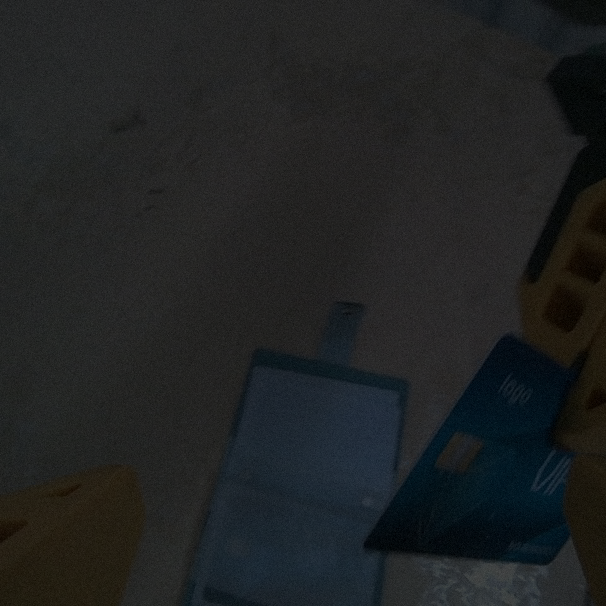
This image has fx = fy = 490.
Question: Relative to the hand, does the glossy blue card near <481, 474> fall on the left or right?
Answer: right

